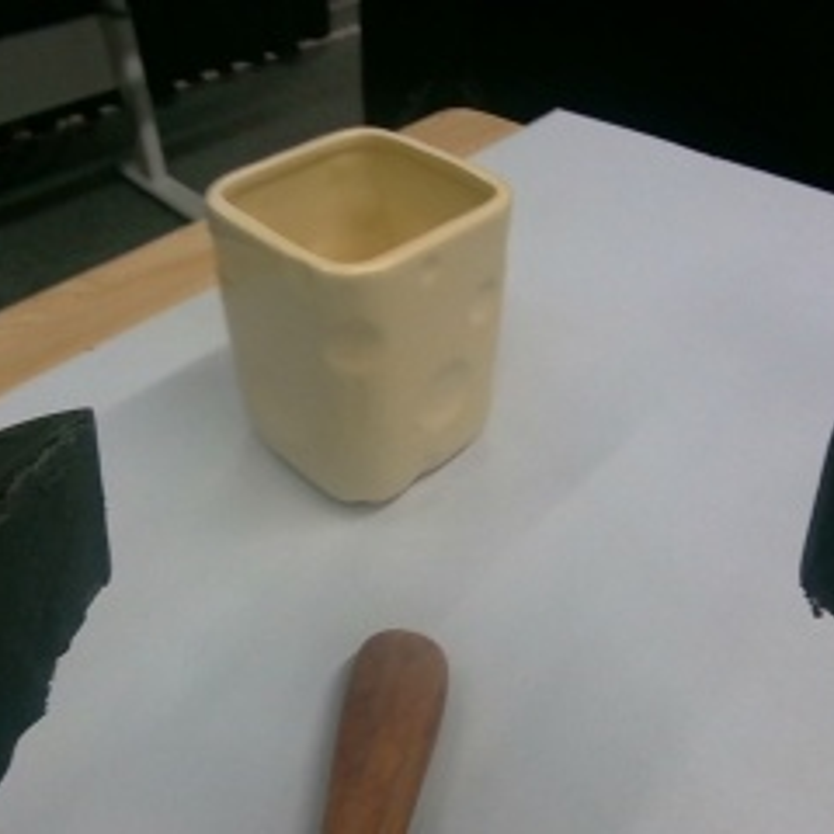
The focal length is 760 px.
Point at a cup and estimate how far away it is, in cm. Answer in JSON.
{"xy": [363, 314], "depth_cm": 22.4}
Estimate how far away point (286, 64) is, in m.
2.465
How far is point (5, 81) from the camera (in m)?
1.504
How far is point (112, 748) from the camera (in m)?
0.228
